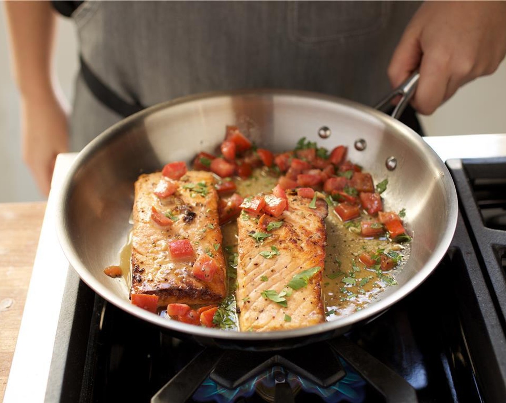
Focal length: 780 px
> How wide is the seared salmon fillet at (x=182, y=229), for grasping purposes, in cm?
6.9 cm
